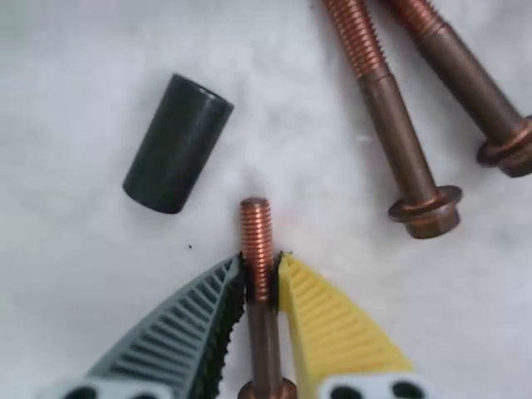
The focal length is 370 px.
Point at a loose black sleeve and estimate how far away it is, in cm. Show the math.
Location: (176, 144)
Endpoints: (145, 206), (204, 88)
Apparent size = √((204 − 145)² + (206 − 88)²) = 132 px
Actual size ≈ 3.6 cm
Depth = focal length × actual size ÷ apparent size = 370 × 3.6 ÷ 132 = 10.1 cm
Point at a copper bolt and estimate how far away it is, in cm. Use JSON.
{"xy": [256, 229], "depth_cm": 11.4}
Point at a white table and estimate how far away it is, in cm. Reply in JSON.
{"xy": [67, 275], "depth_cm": 12.5}
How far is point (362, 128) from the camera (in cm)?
11.4
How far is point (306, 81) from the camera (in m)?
0.11
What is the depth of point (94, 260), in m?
0.12
